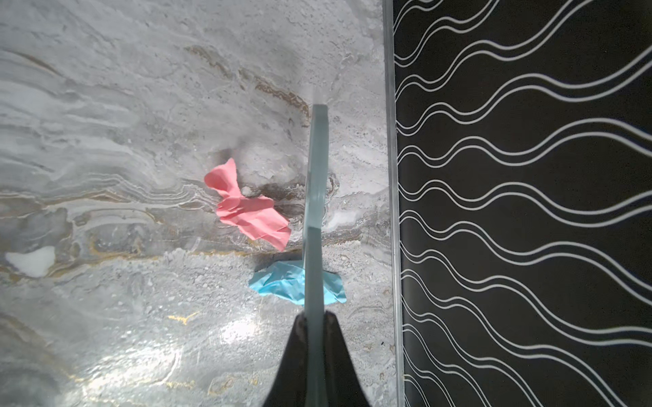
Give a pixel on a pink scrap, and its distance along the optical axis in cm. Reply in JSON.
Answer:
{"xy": [246, 207], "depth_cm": 18.7}

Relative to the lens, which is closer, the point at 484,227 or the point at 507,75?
the point at 507,75

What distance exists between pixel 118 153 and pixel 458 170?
30.3 centimetres

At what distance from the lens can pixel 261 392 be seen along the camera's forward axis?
0.707 ft

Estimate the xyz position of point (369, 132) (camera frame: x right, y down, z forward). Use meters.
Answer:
(0.058, -0.065, 0.241)

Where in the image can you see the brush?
[315, 176]

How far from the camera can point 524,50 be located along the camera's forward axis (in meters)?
0.185

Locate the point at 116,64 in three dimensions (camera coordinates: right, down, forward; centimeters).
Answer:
(-13.1, -8.3, 15.1)

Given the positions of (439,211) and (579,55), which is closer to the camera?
(579,55)

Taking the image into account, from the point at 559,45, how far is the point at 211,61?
258 mm

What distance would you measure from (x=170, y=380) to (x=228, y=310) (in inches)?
2.46

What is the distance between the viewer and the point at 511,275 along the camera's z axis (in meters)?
0.209

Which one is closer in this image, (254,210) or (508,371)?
(254,210)

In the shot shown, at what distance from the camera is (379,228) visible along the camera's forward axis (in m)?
0.258

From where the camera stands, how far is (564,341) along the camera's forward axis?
7.05 inches

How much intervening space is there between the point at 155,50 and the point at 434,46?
0.894 ft

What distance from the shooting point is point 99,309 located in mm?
159

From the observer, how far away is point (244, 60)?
0.184m

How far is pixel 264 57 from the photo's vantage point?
7.50 inches

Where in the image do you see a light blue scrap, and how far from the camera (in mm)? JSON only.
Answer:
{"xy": [282, 282], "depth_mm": 195}
